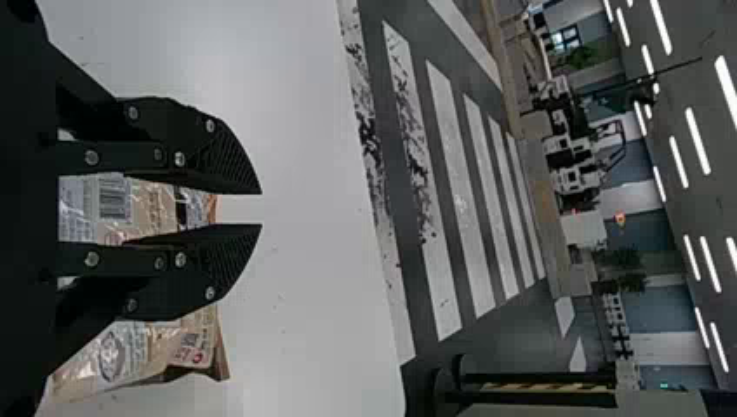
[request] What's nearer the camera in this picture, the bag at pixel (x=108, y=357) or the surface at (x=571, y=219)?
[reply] bag at pixel (x=108, y=357)
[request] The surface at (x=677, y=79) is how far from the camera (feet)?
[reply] 23.0
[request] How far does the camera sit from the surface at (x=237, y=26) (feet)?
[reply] 1.5
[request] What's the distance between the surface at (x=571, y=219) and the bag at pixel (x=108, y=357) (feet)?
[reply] 28.3
